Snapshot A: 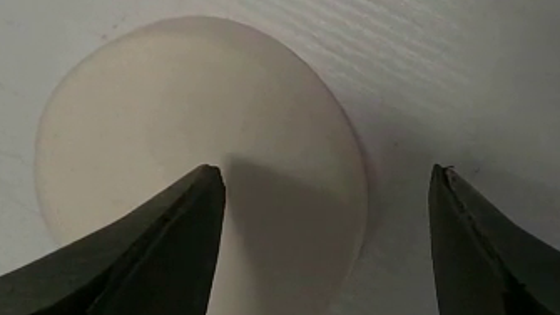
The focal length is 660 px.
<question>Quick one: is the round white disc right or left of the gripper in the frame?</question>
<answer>left</answer>
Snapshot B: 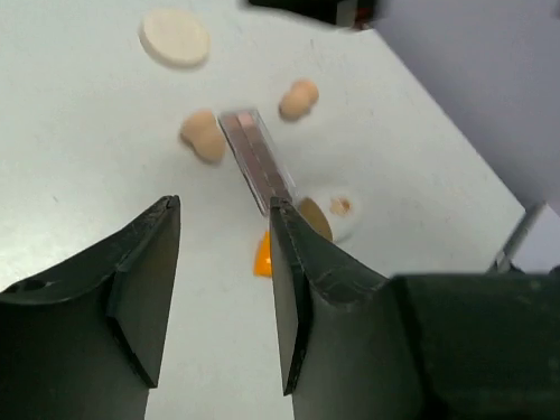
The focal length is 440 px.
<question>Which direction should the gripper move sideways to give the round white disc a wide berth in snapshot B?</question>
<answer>right</answer>
